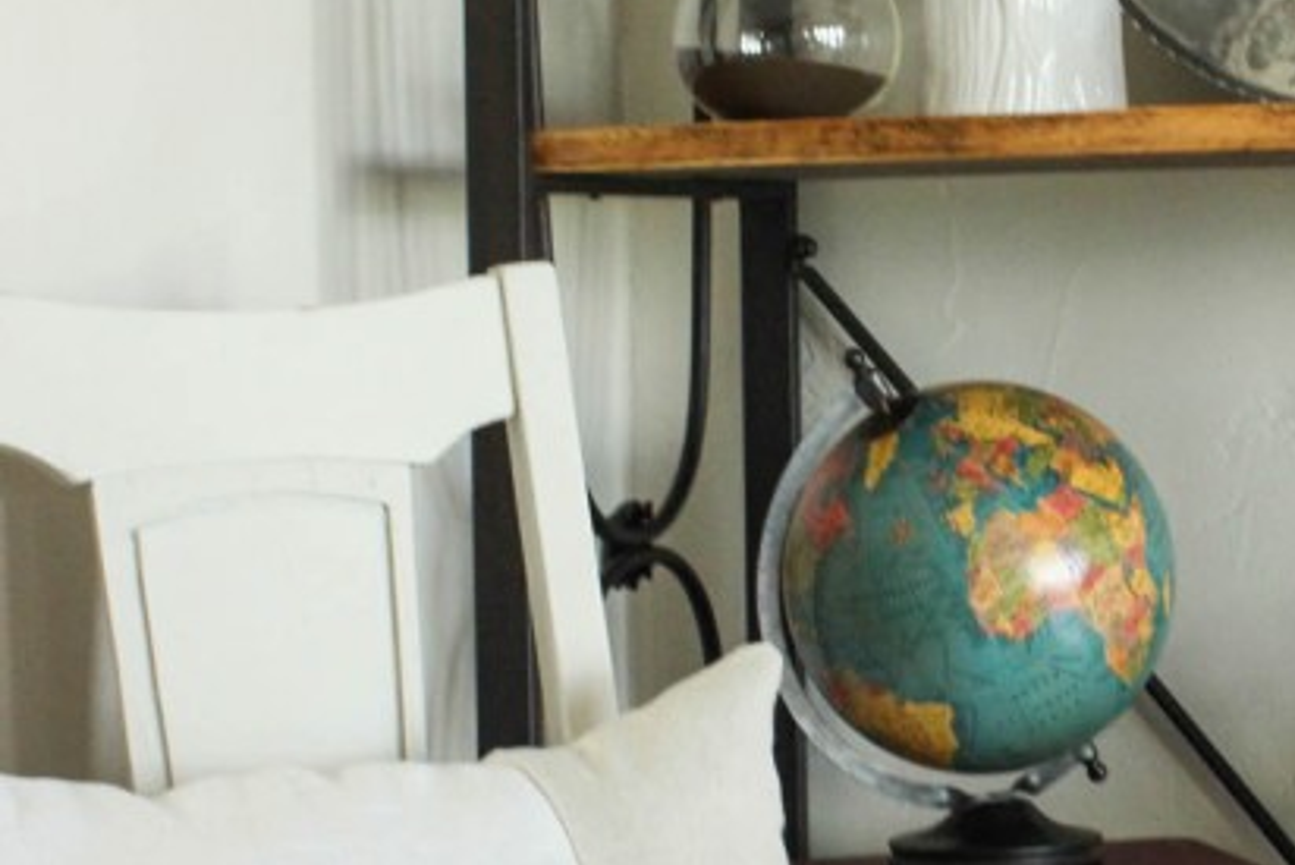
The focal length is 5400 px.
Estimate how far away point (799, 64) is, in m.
2.803
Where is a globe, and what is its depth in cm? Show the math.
Location: (969, 605)
Edge pixels: (957, 385), (988, 863)
Apparent span = √((988 − 957)² + (863 − 385)²) = 479 px
Physical span ≈ 24.5 cm
Distance from the camera = focal length × physical span ÷ apparent span = 5400 × 24.5 ÷ 479 = 276.2 cm
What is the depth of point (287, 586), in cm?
257.4
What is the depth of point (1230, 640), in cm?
304.7
